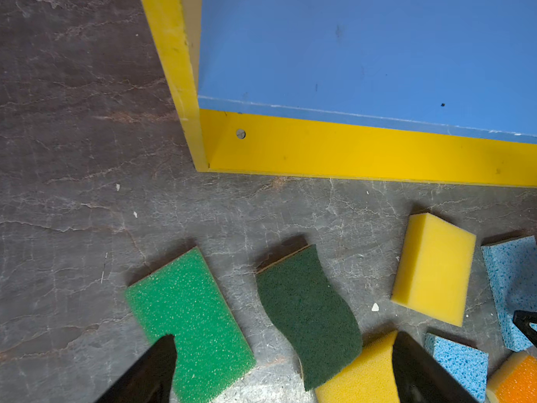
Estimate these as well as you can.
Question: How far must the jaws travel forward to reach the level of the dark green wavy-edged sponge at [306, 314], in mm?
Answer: roughly 112 mm

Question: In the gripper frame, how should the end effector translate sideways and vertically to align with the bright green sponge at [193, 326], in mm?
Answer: 78 mm to the left and 107 mm down

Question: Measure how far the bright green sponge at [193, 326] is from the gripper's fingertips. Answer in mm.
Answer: roughly 162 mm

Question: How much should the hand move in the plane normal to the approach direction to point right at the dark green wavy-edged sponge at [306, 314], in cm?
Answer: 2.2 cm to the right and 11.4 cm down

